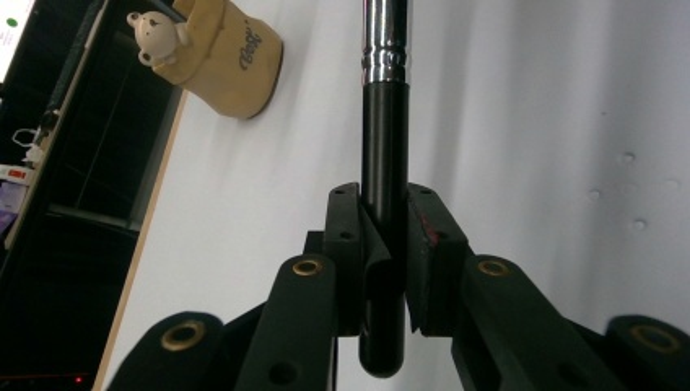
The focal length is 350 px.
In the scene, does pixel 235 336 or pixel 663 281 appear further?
pixel 663 281

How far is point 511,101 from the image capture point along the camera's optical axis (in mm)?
216

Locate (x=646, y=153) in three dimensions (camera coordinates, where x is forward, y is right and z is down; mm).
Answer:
(162, 140, -19)

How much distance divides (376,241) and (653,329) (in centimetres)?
5.3

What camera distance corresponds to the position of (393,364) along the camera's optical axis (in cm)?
9.6

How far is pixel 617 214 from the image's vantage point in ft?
0.504

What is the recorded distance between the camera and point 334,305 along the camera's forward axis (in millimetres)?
66

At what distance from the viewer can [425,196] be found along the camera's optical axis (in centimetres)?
9.8

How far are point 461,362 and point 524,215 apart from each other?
119 mm

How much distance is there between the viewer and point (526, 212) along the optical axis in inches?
6.77

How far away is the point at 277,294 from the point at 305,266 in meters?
0.011

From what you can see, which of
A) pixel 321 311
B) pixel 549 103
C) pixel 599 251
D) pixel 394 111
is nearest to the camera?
pixel 321 311

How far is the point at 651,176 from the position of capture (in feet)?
0.517

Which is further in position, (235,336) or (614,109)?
(614,109)

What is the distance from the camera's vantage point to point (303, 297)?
6.4 centimetres

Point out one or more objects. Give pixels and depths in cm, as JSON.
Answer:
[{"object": "handle", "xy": [383, 202], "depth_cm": 9.5}]

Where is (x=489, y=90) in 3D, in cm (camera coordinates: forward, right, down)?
(23.0, 9.4, -6.9)

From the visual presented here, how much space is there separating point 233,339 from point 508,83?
0.223m
